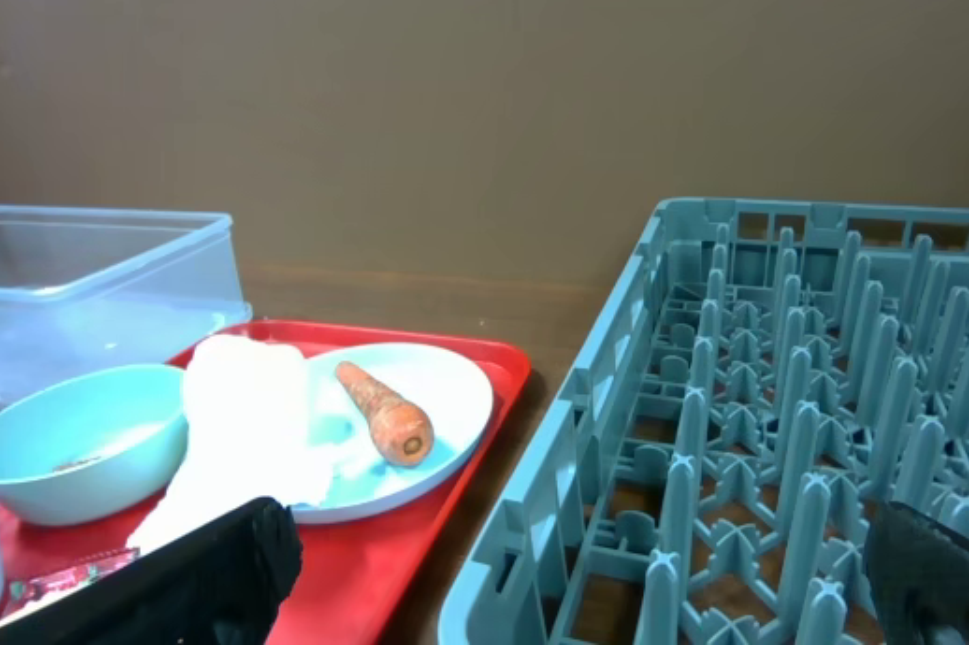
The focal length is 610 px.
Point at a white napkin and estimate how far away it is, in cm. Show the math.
Position in the image: (253, 458)
Edges: (190, 440), (328, 487)
Size in the image = √((328 − 190)² + (487 − 440)²) = 146 px
True size ≈ 8.0 cm
Distance from the camera = focal length × true size ÷ size in the image = 610 × 8.0 ÷ 146 = 33.4 cm
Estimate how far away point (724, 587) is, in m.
0.293
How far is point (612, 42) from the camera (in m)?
0.532
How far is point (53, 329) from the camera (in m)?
0.419
